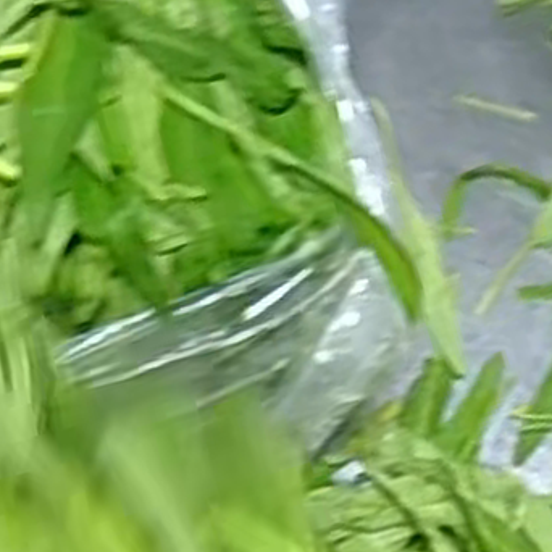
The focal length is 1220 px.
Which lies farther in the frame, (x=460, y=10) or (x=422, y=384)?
(x=460, y=10)

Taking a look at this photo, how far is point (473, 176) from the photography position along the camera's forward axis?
667 mm

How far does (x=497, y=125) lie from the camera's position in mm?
691

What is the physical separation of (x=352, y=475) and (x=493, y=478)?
64mm

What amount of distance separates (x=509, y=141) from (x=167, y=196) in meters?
0.299

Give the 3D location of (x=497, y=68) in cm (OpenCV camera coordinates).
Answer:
(13.0, -12.1, 70.9)

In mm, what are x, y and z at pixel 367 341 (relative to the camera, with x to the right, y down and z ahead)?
(38, 27, 513)

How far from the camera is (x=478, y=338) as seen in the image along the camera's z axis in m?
0.619

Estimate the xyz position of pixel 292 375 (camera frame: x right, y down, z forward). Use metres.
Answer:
(0.007, 0.040, 0.501)

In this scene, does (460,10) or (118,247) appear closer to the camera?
(118,247)

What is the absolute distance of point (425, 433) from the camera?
0.588 metres

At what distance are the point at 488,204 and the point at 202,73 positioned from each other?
22.4 cm

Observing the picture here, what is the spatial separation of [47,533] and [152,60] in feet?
0.760

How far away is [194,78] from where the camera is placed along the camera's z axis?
49.4 cm

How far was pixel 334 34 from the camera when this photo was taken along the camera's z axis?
515 millimetres

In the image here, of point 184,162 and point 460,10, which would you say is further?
point 460,10

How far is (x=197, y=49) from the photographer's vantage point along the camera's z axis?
0.493m

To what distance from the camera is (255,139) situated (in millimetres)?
486

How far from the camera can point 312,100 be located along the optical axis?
49.7 cm

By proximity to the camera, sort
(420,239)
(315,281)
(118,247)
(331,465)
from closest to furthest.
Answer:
(118,247) → (315,281) → (331,465) → (420,239)

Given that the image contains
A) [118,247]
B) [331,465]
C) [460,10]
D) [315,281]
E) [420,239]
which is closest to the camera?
[118,247]

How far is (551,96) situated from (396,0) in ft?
0.373
